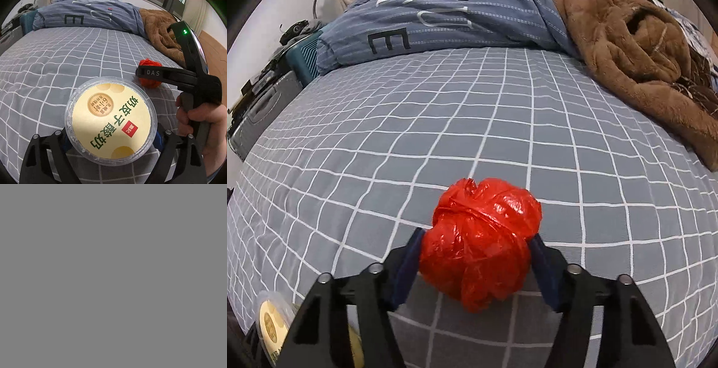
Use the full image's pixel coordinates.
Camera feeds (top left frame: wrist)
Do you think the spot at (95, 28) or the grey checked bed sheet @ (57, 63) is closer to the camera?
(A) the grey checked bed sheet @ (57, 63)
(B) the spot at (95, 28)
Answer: (A) the grey checked bed sheet @ (57, 63)
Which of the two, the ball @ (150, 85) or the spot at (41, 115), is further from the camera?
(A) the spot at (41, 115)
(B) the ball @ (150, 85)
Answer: (B) the ball @ (150, 85)
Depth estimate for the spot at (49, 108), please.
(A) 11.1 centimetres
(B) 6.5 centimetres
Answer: (A) 11.1 centimetres
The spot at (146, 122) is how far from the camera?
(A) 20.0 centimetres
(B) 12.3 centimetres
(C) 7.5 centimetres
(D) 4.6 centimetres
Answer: (C) 7.5 centimetres
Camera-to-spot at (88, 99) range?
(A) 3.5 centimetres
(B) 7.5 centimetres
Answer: (B) 7.5 centimetres
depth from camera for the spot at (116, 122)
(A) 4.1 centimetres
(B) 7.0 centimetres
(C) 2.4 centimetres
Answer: (B) 7.0 centimetres
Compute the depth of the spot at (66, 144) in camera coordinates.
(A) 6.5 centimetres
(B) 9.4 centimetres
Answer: (A) 6.5 centimetres
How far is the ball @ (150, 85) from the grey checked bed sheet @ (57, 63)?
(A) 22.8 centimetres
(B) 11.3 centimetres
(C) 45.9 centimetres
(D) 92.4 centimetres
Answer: (A) 22.8 centimetres
